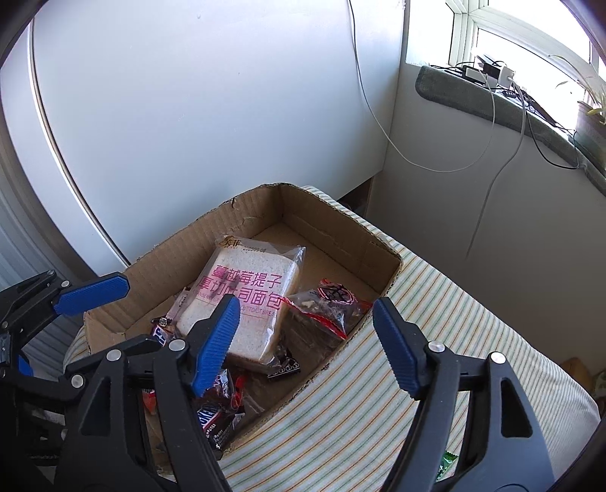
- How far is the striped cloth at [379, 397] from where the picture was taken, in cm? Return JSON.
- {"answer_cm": 15.8}
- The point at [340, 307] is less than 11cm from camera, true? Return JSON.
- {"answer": false}
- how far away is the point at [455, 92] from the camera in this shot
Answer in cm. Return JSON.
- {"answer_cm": 34.1}
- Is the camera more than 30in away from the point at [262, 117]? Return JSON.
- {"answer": false}
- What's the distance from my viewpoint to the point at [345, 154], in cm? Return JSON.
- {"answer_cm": 44.7}
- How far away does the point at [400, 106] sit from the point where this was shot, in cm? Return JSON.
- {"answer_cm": 46.1}
